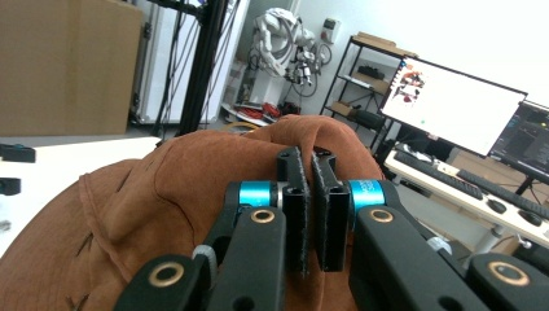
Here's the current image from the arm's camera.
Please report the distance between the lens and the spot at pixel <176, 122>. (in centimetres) 222.4cm.
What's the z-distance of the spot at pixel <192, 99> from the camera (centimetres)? 149.4cm.
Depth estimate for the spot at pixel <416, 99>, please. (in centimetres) 158.0cm.
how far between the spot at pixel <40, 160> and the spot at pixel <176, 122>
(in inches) 67.0in.
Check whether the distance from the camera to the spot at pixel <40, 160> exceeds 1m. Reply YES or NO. NO.
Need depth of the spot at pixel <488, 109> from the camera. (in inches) 55.6in.
